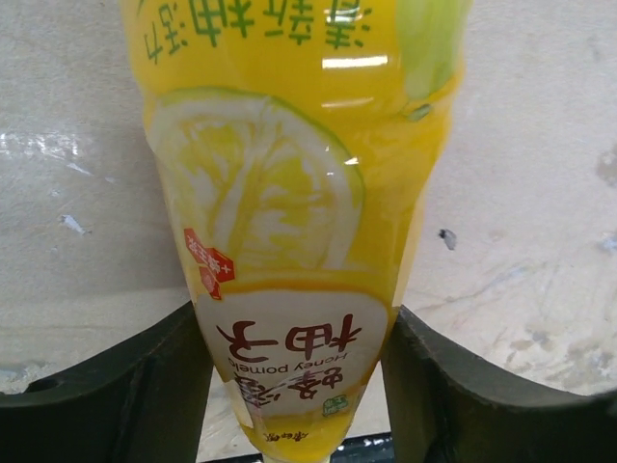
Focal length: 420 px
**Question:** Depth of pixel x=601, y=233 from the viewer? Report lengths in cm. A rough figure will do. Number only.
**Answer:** 21

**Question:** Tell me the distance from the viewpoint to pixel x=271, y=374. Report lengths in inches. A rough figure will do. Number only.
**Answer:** 4

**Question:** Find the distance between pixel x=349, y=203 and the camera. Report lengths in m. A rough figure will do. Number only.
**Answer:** 0.08

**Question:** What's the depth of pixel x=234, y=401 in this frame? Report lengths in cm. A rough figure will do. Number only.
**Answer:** 12

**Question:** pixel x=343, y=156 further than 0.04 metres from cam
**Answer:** yes

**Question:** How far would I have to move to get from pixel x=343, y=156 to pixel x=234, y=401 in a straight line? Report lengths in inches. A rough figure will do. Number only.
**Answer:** 3

